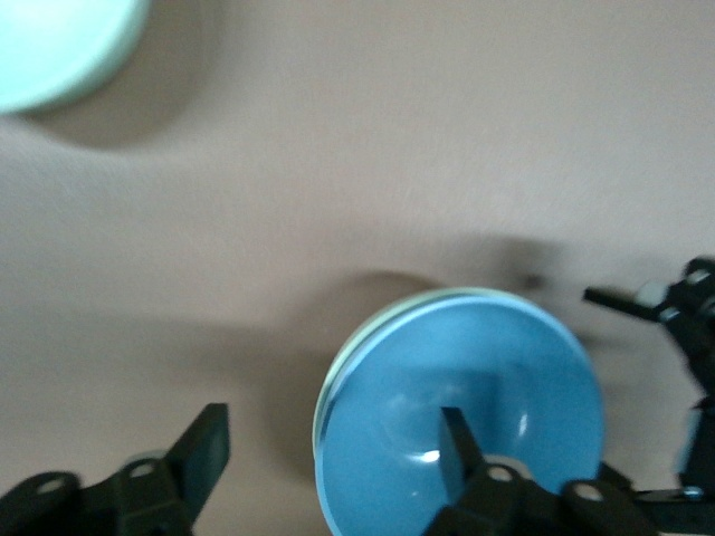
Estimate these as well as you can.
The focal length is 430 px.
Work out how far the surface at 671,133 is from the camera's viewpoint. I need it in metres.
It's roughly 0.250 metres from the lens.
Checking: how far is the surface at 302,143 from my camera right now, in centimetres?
The camera is 22.2 centimetres from the surface at 302,143.
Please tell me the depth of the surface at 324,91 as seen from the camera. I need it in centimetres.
Its depth is about 21.9 centimetres.
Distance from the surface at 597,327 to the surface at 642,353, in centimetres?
My estimate is 3.9 centimetres.
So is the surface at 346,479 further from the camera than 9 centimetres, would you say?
yes
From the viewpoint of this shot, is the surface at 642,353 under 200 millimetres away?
no
